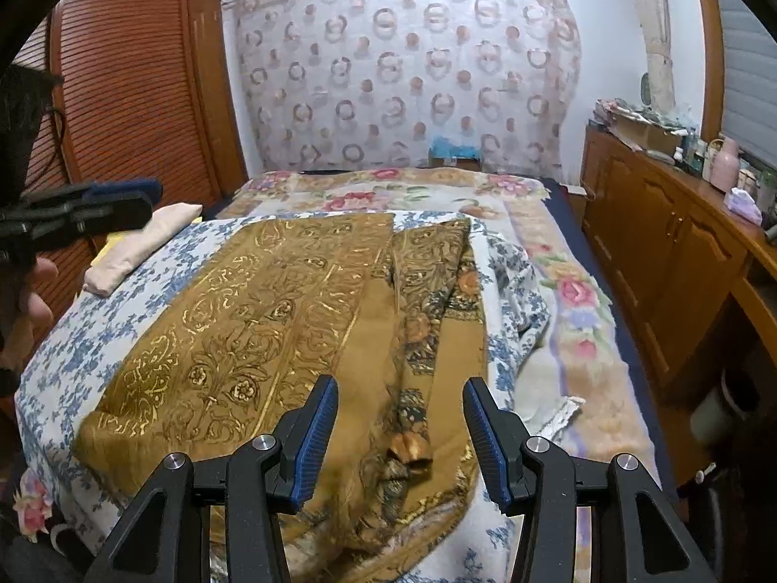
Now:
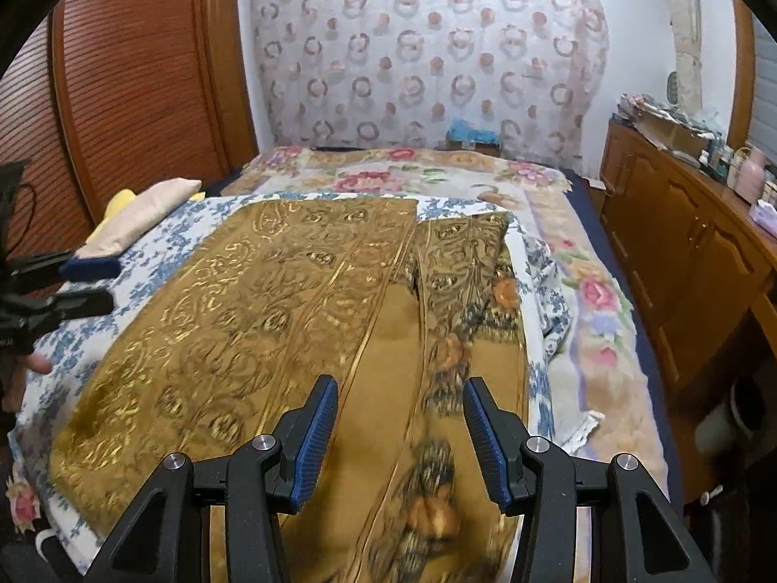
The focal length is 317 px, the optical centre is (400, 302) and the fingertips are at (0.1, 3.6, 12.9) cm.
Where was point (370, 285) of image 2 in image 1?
[356, 281]
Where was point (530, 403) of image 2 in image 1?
[489, 365]
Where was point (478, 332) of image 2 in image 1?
[445, 314]
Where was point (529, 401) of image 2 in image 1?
[488, 364]
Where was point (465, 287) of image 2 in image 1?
[432, 278]
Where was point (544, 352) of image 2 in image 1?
[517, 340]
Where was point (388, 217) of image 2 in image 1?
[369, 228]
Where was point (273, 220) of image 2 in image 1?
[273, 235]
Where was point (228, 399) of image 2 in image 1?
[246, 369]
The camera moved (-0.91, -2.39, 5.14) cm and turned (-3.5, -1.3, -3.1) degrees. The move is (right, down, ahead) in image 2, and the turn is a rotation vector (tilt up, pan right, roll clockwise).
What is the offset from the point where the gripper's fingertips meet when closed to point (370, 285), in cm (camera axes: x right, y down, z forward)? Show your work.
Match in image 1: (356, 281)
Lens distortion: small
Without the rotation = (356, 281) rotated by (3.5, 1.3, 3.1) degrees = (365, 259)
Parallax in y = 259 - 285 = -26 px
Pixels from centre = 259 - 302 = -43 px
Depth = (focal length * move down - pixels from centre * move ahead) / parallax = (317 * (-2.39) - (-43) * 5.14) / (-26) = (-757.63 - (-221.02)) / (-26) = -536.61 / (-26) = 20.6 cm
Right of the camera = (x - centre x) * depth / focal length = (370 - 400) * 20.6 / 317 = -1.9 cm
Down from the camera = (y - centre y) * depth / focal length = (285 - 302) * 20.6 / 317 = -1.1 cm
Offset = (right, down, depth) - fingertips = (-1.9, -1.1, 20.6) - (0.1, 3.6, 12.9) = (-2.0, -4.7, 7.7) cm
Between the fingers? no
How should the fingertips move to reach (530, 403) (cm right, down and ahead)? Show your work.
Match in image 1: (489, 365)
Lens distortion: too large to triangulate
Depth by eye: about 16.5 cm
Right of the camera: about 7.5 cm
Down from the camera: about 5.8 cm
Offset = (right, down, depth) - fingertips = (7.5, 5.8, 16.5) - (0.1, 3.6, 12.9) = (7.4, 2.2, 3.6) cm
Between the fingers? no
